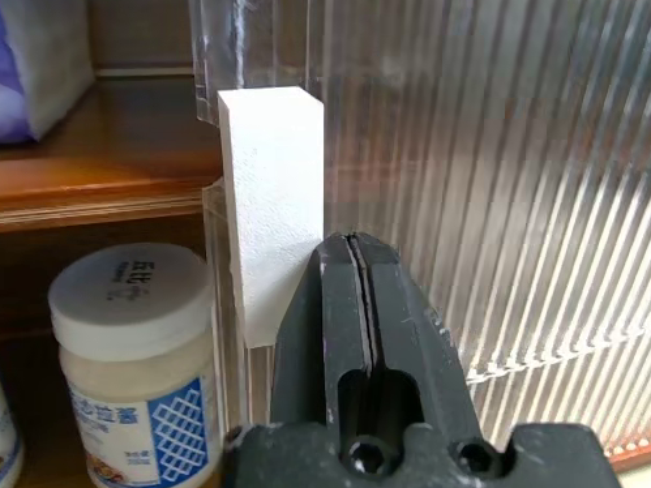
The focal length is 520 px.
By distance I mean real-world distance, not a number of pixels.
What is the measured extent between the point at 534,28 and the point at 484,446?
163 millimetres

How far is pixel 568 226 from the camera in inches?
9.33

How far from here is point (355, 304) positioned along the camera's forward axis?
0.259 ft

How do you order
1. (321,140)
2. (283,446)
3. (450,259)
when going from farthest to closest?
(450,259)
(321,140)
(283,446)

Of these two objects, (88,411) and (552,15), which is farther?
(88,411)

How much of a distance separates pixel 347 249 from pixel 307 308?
2.0 cm

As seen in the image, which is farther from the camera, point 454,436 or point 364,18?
point 364,18

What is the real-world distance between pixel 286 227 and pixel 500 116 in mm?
127

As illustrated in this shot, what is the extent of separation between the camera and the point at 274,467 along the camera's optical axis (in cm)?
5.7

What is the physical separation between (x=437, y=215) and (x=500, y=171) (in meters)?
0.031

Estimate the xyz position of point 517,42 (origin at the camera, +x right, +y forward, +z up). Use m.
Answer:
(0.068, 0.179, 0.071)

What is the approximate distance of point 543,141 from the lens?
20.7 centimetres

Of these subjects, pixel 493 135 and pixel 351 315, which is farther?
pixel 493 135

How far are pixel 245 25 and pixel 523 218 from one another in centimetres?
14.7

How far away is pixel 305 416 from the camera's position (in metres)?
0.067

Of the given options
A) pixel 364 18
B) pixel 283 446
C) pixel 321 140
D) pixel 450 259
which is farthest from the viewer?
pixel 450 259

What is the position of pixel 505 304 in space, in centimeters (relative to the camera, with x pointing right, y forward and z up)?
(8.6, 24.7, -2.9)

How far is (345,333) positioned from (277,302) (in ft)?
0.115

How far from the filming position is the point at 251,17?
13.7 cm

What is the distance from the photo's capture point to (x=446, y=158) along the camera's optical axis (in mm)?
194

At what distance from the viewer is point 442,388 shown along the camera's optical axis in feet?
0.225

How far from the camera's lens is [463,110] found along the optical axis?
185 mm

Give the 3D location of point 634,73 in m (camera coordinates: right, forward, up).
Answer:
(0.125, 0.206, 0.069)
